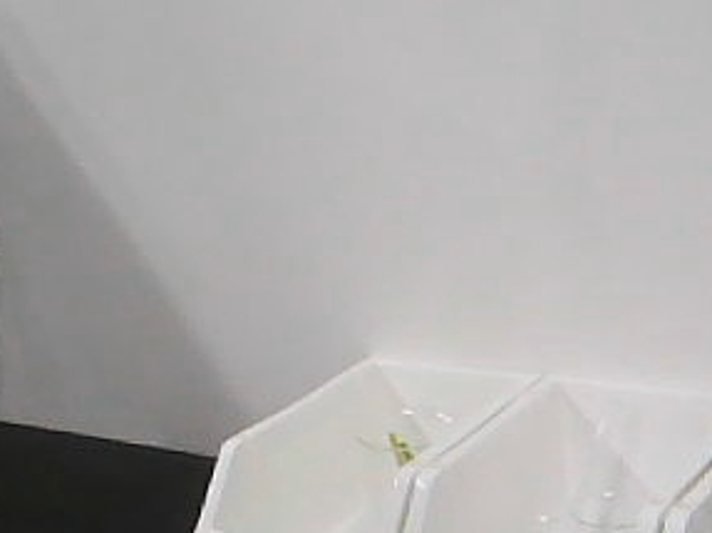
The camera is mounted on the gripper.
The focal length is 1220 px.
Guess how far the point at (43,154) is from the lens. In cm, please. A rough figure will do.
114 centimeters.
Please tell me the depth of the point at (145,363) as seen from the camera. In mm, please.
1144 millimeters.
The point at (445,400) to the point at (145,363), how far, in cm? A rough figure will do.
33 centimeters.
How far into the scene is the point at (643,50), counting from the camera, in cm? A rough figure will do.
80 centimeters.
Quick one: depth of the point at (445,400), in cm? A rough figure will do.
95 centimeters.
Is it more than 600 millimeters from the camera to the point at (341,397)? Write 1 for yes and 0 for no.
1
